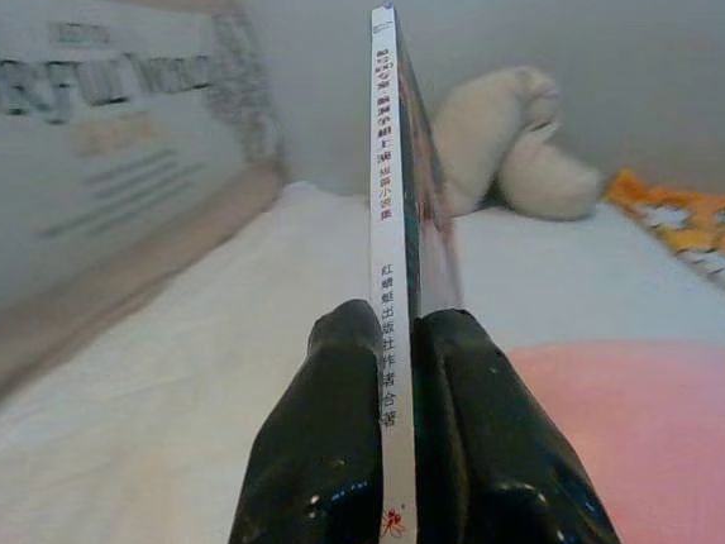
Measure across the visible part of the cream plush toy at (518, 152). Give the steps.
Actual size ≈ 29.2 cm
Edge pixels: (499, 71), (533, 215)
Apparent size = √((533 - 499)² + (215 - 71)²) = 148 px
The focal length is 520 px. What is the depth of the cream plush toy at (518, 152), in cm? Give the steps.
Distance from the camera = focal length × actual size / apparent size = 520 × 29.2 / 148 = 102.6 cm
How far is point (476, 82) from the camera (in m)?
1.05
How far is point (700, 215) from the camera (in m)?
1.01
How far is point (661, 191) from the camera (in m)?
1.15
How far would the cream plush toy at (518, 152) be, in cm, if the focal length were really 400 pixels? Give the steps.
Distance from the camera = focal length × actual size / apparent size = 400 × 29.2 / 148 = 78.9 cm
